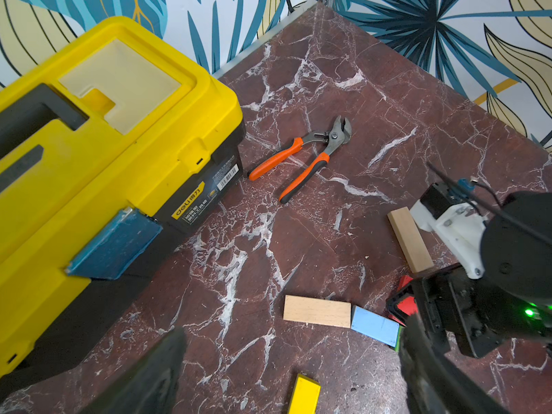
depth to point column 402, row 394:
287 millimeters
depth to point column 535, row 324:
159 millimeters
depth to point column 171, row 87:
224 millimeters
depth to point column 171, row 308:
331 millimeters
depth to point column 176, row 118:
211 millimeters
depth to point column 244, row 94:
445 millimeters
